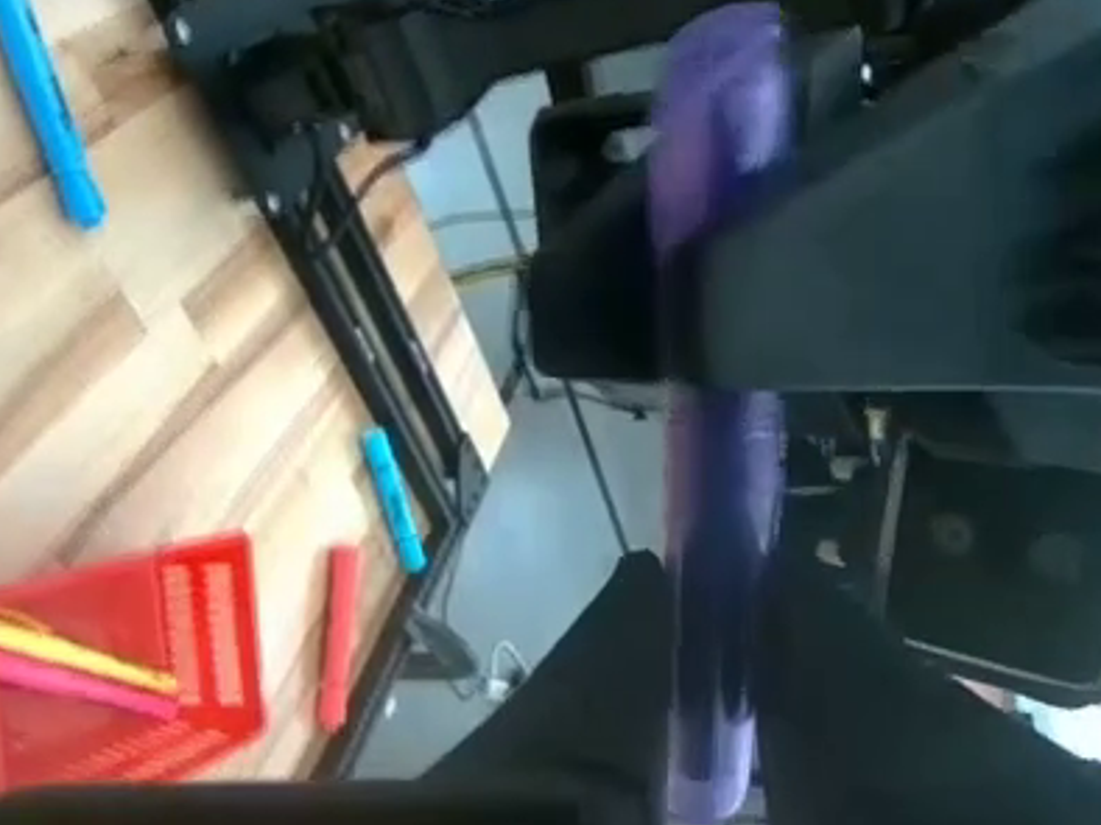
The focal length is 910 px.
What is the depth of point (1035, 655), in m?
0.158
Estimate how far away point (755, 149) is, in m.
0.084
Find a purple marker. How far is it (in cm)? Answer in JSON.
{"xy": [725, 85], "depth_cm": 8.3}
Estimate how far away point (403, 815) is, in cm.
3.5
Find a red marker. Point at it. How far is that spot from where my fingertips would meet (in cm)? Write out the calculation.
Where the fingertips would meet: pixel (702, 593), depth ≈ 10.9 cm
Red marker: pixel (347, 557), depth ≈ 64.8 cm
Ahead = object depth - fingertip depth = 64.8 - 10.9 = 53.9 cm
Right of the fingertips ≈ -20.2 cm
Down from the fingertips ≈ 6.7 cm
Distance = sqrt(ahead^2 + right^2 + down^2) = sqrt(53.9^2 + (-20.2)^2 + 6.7^2) = 57.9 cm
